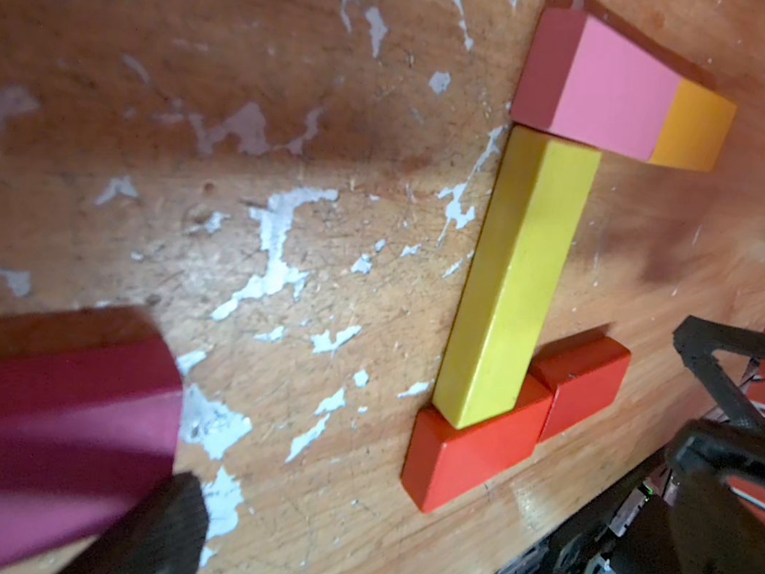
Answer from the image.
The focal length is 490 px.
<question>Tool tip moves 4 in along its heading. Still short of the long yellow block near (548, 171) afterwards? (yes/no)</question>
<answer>No.</answer>
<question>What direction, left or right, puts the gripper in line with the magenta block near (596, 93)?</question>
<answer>Right.</answer>
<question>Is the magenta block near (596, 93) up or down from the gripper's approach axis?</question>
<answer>Up.</answer>
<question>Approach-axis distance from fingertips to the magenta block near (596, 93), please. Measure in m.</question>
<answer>About 0.071 m.</answer>
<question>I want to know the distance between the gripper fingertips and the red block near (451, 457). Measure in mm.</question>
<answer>About 64 mm.</answer>
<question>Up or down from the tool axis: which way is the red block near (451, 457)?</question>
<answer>Down.</answer>
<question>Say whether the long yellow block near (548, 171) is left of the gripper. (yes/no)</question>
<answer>No.</answer>
